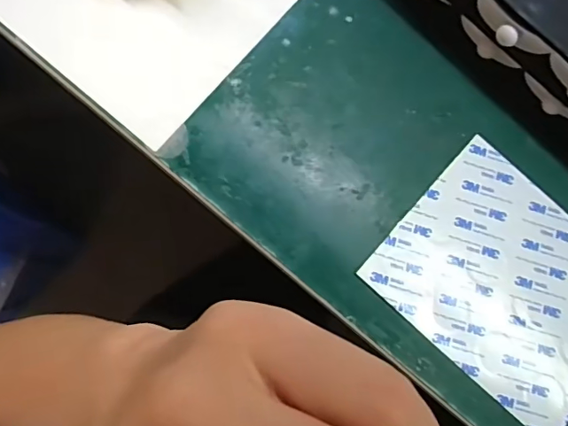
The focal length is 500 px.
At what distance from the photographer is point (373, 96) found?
366 mm

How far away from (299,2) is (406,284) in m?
0.215

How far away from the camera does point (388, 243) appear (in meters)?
0.343

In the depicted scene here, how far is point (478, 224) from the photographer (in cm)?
35.5

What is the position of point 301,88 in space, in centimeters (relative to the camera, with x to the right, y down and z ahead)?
(1.3, -8.6, 35.9)

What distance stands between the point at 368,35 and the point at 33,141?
3.010ft

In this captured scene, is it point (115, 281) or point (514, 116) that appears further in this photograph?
point (115, 281)

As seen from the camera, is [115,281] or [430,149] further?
[115,281]

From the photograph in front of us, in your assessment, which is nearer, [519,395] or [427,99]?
[519,395]

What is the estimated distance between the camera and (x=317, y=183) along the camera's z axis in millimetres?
348

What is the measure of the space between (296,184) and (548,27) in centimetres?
18.4

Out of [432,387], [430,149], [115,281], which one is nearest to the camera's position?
[432,387]

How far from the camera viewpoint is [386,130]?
0.364 m

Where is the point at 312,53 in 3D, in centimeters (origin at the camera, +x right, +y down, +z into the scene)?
(2.0, -11.2, 36.5)

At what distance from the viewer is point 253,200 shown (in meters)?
0.341

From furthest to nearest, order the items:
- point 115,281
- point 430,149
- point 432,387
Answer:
1. point 115,281
2. point 430,149
3. point 432,387

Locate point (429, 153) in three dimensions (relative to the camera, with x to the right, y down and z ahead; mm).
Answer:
(104, -41, 363)

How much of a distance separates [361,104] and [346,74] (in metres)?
0.023

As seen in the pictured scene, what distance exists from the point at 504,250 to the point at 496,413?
4.36 inches

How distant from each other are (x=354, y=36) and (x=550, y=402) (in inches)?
11.42

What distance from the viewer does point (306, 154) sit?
0.352 meters

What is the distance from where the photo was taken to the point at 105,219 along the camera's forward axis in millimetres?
1114

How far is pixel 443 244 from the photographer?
34.9 cm
